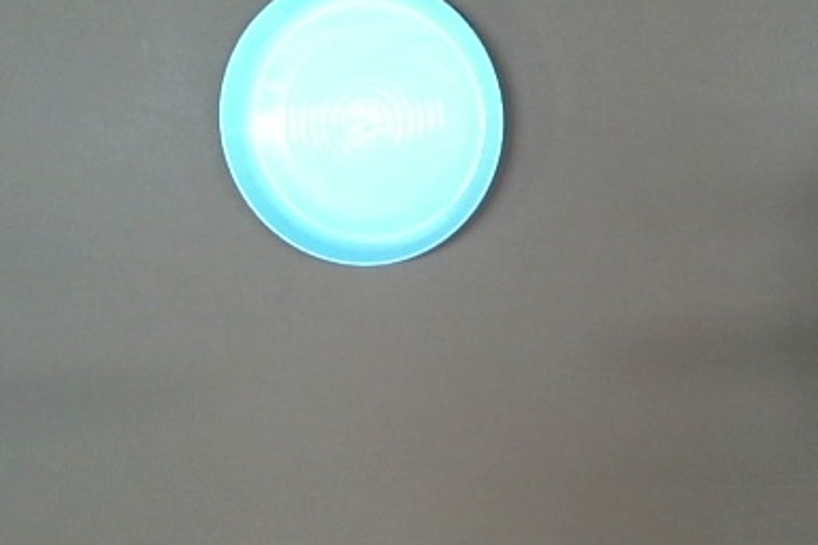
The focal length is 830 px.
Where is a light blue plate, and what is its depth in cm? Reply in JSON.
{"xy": [363, 94], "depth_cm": 53.7}
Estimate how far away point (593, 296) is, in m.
0.562
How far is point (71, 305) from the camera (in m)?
0.584
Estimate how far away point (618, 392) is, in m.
0.574
